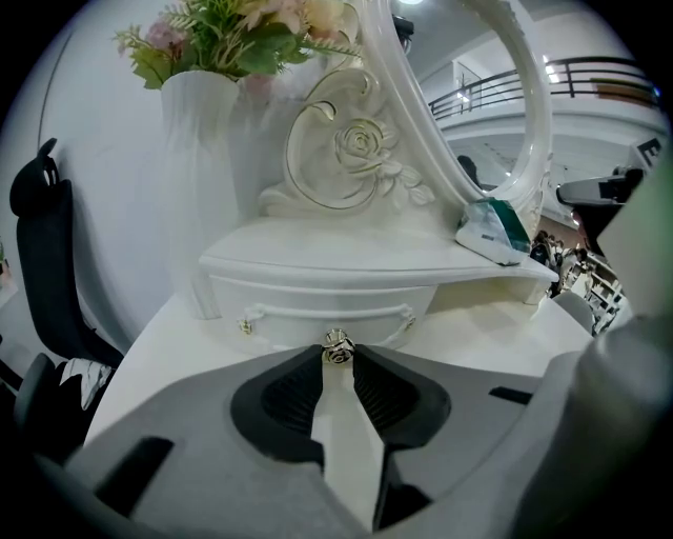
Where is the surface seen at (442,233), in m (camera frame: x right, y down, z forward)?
(0.178, -0.060, 0.235)

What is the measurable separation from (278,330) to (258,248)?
0.065 meters

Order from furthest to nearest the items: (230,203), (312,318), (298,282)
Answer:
(230,203), (312,318), (298,282)

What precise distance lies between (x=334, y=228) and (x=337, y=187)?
2.25 inches

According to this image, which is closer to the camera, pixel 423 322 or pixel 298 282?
pixel 298 282

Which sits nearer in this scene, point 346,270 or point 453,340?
point 346,270

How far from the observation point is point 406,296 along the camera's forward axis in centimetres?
12.0

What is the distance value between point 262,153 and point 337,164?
11.1cm

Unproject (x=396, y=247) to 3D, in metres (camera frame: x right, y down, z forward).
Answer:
(0.057, -0.020, 0.143)

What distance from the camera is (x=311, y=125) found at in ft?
0.481

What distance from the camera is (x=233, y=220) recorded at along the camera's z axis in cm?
14.9

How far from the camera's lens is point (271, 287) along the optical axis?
0.094 metres

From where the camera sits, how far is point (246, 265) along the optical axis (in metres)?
0.089

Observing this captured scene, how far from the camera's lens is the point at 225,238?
12.2 cm

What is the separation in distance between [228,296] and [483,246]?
0.285 m

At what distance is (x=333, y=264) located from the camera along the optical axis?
99 mm

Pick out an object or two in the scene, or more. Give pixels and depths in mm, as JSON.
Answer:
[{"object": "small drawer", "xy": [306, 308], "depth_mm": 113}]

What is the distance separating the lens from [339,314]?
0.113m
